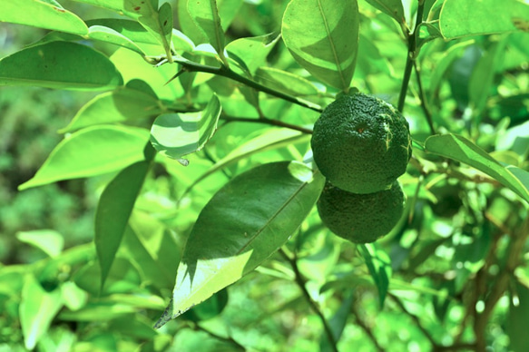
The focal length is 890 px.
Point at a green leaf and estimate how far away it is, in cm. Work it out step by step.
Location: (242, 229)
Opposite edges: (155, 327), (306, 165)
Size in pixels = sqrt((306 - 155)**2 + (327 - 165)**2) = 221 px
True size ~ 9.5 cm
Distance = focal length * true size / size in pixels = 890 * 9.5 / 221 = 38.3 cm
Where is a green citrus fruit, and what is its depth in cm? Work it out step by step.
Location: (361, 143)
Opposite edges: (321, 113), (401, 174)
Size in pixels = sqrt((401 - 321)**2 + (174 - 113)**2) = 101 px
True size ~ 4.2 cm
Distance = focal length * true size / size in pixels = 890 * 4.2 / 101 = 37.0 cm
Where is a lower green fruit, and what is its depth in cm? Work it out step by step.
Location: (360, 212)
Opposite edges: (318, 212), (403, 210)
Size in pixels = sqrt((403 - 318)**2 + (212 - 210)**2) = 85 px
True size ~ 3.9 cm
Distance = focal length * true size / size in pixels = 890 * 3.9 / 85 = 40.8 cm
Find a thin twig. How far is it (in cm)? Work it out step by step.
Location: (267, 122)
Opposite edges: (220, 116), (311, 130)
Size in pixels = sqrt((311 - 220)**2 + (130 - 116)**2) = 92 px
True size ~ 4.6 cm
Distance = focal length * true size / size in pixels = 890 * 4.6 / 92 = 44.5 cm
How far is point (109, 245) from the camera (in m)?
0.455
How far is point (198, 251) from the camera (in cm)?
36.9
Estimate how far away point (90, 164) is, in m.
0.492
